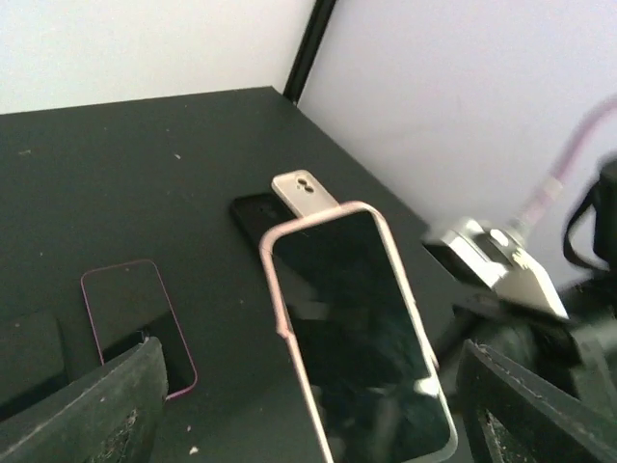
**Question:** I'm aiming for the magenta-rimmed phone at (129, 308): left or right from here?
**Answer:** Left

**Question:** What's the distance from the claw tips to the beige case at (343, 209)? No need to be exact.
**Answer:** About 14 centimetres

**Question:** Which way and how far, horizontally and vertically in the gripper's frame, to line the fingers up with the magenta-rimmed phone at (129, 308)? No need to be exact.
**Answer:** Left: 18 centimetres, down: 15 centimetres

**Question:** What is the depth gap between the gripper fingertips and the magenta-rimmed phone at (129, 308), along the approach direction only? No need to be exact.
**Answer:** About 22 centimetres

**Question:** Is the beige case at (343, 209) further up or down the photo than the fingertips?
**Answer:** Up

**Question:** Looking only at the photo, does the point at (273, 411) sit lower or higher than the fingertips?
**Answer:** Lower

